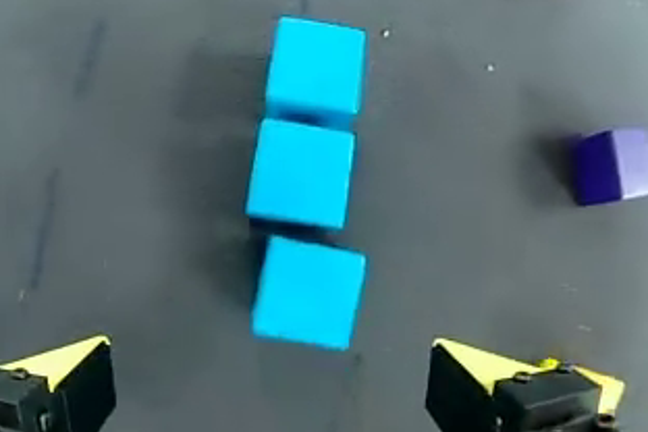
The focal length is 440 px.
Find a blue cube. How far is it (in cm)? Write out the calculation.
Position in the image: (312, 285)
Edge pixels: (260, 284), (358, 303)
Apparent size = sqrt((358 - 260)^2 + (303 - 284)^2) = 100 px
True size: about 3.1 cm
Depth = focal length * true size / apparent size = 440 * 3.1 / 100 = 13.6 cm
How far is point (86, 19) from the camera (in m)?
0.169
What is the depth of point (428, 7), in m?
0.175
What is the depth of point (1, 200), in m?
0.158
